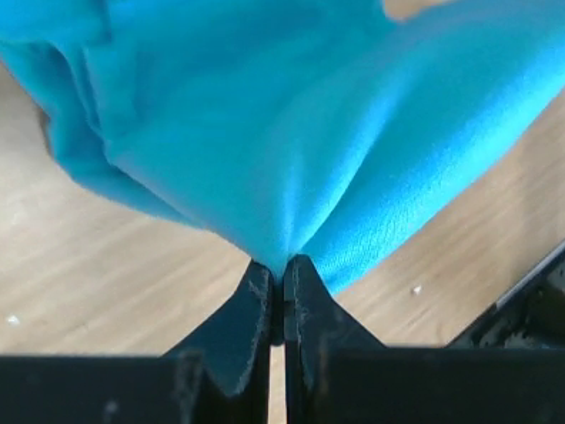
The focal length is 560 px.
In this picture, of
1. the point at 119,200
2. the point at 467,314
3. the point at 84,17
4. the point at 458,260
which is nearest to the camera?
the point at 84,17

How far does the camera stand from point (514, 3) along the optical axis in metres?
0.189

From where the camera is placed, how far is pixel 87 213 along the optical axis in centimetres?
27.7

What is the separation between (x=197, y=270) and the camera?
32.8 centimetres

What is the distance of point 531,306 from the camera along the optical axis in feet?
1.948

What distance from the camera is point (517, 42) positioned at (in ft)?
0.566

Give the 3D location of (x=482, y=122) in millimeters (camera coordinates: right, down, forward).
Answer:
(59, -27, 163)

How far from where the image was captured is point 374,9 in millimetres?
311

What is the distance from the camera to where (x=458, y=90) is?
16.6 centimetres

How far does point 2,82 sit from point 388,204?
0.175 metres

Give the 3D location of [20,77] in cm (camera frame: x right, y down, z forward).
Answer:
(-10.9, -5.6, 23.2)

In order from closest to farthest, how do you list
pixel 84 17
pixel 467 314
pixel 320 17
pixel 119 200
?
pixel 84 17 < pixel 119 200 < pixel 320 17 < pixel 467 314

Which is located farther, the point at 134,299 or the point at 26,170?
the point at 134,299

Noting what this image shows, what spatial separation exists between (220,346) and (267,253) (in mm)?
51

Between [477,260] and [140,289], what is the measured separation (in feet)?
1.104

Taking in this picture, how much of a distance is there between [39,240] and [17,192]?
2.6cm

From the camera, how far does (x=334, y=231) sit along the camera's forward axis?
0.150m

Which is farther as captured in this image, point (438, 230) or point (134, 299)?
point (438, 230)

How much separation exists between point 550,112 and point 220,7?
0.379 meters

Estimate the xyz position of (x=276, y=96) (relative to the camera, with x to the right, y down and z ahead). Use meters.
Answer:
(-0.003, -0.054, 0.261)

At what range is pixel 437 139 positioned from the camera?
16.1cm

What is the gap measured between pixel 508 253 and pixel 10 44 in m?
0.485

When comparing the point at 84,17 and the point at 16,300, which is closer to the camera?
the point at 84,17
